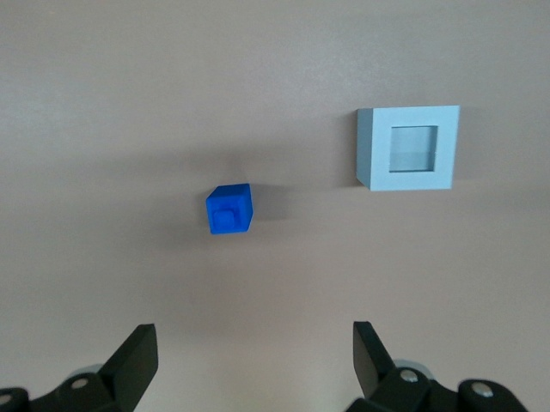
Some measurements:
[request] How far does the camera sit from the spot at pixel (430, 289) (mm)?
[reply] 490
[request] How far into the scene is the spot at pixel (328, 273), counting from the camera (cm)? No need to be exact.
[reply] 49
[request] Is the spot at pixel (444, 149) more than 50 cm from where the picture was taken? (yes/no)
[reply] no
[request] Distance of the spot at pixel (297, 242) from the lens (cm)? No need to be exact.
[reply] 47
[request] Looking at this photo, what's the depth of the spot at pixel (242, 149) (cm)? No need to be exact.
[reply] 44
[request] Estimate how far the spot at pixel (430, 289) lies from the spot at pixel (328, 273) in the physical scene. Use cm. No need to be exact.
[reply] 16
